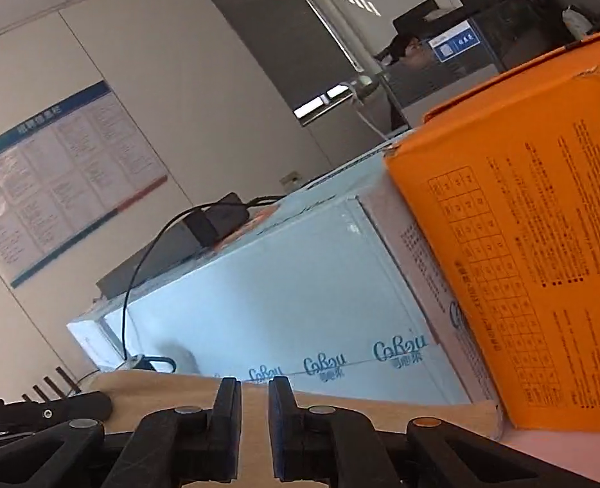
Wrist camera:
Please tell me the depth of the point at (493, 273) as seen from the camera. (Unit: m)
0.35
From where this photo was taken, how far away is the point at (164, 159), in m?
2.86
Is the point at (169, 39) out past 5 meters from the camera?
no
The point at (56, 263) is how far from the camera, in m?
2.33
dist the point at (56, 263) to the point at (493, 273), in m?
2.46
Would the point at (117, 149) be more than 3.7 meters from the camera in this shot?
no
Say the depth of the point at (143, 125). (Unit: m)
2.82
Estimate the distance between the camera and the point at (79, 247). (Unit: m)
2.43
